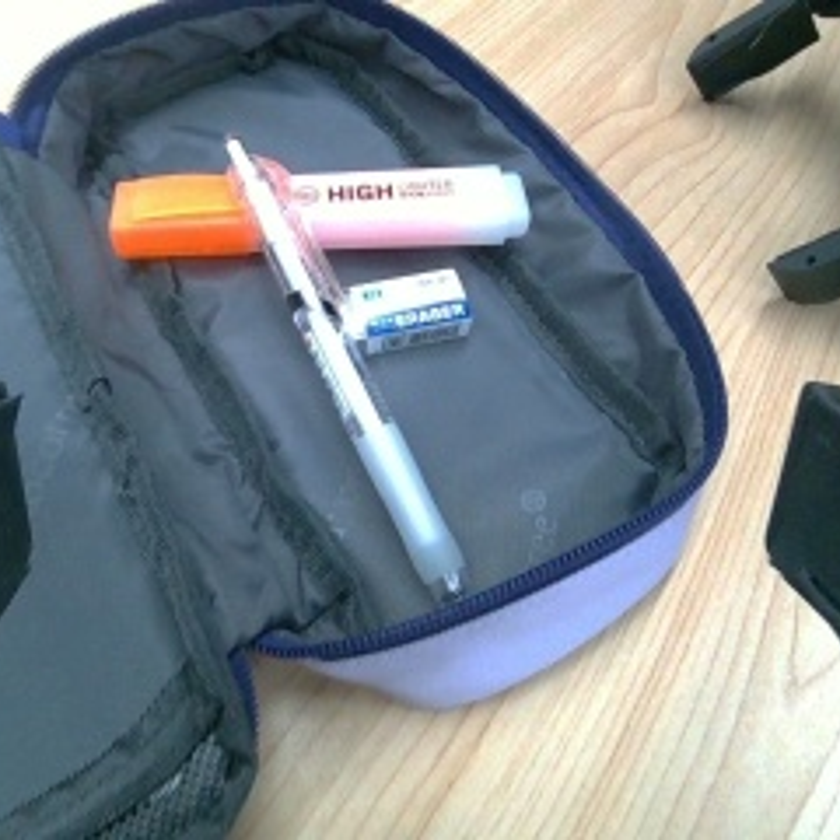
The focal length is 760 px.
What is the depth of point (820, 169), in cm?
27.5
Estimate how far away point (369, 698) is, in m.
0.179
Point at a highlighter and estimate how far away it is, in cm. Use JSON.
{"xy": [344, 211], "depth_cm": 21.6}
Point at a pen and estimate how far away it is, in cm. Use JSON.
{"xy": [355, 393], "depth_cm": 18.9}
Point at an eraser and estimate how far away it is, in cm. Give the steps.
Location: (407, 313)
Edge pixels: (397, 276), (412, 345)
Span in pixels = sqrt((412 - 397)^2 + (345 - 276)^2) = 71 px
Real span: about 2.0 cm
Distance = focal length * real span / span in pixels = 760 * 2.0 / 71 = 21.4 cm
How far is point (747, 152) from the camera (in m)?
0.277
